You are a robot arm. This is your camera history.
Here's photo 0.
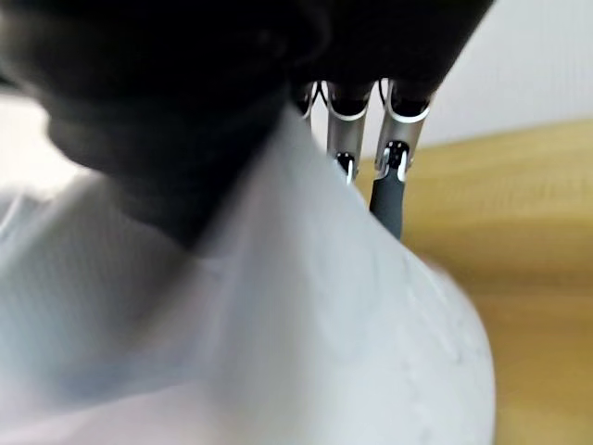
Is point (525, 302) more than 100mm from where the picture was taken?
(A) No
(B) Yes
(B)
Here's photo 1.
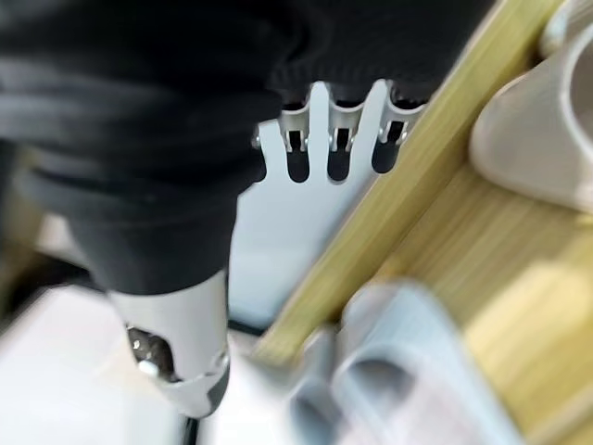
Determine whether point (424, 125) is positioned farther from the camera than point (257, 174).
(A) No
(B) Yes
(B)
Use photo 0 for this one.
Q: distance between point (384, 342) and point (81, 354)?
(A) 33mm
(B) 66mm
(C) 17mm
(B)
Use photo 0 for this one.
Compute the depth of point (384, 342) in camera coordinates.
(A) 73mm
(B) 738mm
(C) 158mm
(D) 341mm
(A)
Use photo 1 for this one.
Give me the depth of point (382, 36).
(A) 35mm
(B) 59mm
(B)
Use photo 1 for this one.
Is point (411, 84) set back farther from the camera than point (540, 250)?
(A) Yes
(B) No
(B)
